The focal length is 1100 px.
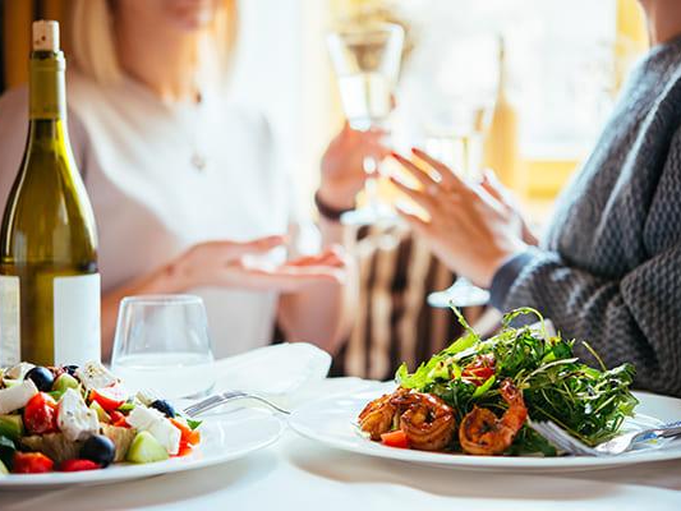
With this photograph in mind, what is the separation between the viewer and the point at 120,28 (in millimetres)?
2140

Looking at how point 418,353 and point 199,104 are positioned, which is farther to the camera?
point 418,353

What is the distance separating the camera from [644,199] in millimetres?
1273

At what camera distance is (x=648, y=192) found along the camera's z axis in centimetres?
127

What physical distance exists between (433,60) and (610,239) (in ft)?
6.75

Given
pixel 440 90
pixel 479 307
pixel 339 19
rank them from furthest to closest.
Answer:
1. pixel 339 19
2. pixel 479 307
3. pixel 440 90

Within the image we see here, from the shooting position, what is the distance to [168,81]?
7.17ft

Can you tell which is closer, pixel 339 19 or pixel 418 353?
pixel 418 353

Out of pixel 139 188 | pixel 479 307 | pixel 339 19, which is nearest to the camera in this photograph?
pixel 139 188

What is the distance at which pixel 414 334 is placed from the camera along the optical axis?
271 centimetres

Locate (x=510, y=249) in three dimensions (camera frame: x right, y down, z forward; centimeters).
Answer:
(23, -1, 152)

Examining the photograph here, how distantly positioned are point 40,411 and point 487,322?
1.81 m

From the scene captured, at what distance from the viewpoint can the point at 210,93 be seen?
2278mm

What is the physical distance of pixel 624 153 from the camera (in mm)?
1359

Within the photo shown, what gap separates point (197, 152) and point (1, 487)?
4.75ft

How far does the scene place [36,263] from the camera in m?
1.18

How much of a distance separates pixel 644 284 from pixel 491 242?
0.37 m

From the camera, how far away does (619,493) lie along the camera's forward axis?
79 centimetres

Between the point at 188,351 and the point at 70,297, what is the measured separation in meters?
0.12

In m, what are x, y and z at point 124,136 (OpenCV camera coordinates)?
(-0.40, -0.22, 2.05)

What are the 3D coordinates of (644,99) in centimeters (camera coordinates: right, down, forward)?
(38, -20, 138)

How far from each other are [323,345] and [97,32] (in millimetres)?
746

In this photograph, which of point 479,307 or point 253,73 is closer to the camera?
point 479,307
